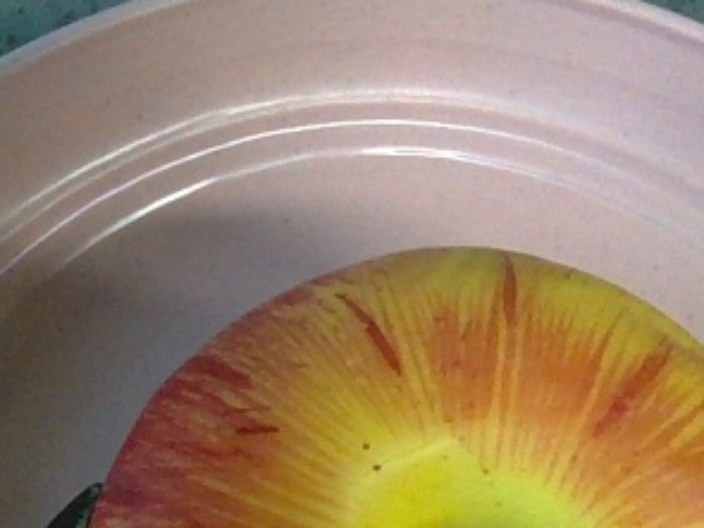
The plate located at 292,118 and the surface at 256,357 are 0.08 m apart.
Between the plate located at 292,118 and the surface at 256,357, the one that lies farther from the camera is the plate located at 292,118.
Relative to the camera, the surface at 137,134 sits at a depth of 0.14 m.
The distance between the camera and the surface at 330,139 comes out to 0.15 m.
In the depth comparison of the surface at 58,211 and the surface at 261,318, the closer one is the surface at 261,318.
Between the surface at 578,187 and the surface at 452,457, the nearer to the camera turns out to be the surface at 452,457.
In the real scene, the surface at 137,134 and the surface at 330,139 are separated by 0.03 m, point to point.
